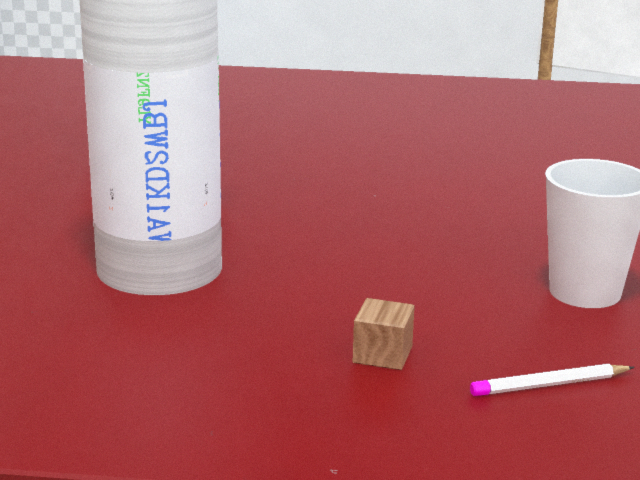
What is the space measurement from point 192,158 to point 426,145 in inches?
14.17

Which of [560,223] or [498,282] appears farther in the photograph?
[498,282]

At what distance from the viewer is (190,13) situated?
0.763m

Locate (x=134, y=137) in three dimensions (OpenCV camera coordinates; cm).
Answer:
(-11.8, -6.5, 78.4)

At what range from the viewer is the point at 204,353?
759 mm

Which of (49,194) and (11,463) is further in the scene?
(49,194)

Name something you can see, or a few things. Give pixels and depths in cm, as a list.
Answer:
- pencil (546,379): 72.6 cm

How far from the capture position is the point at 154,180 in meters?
0.796

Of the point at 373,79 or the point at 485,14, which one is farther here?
the point at 485,14

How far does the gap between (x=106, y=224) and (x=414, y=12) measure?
3047 millimetres

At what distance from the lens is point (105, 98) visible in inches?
30.77

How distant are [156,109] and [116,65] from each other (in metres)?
0.037

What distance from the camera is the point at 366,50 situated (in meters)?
3.875

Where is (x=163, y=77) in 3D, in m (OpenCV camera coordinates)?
(-0.098, -0.102, 0.770)

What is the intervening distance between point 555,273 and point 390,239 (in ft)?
0.467

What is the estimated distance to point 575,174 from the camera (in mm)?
841

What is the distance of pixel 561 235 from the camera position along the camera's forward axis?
80.9 cm

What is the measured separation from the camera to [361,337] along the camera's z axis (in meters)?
0.742
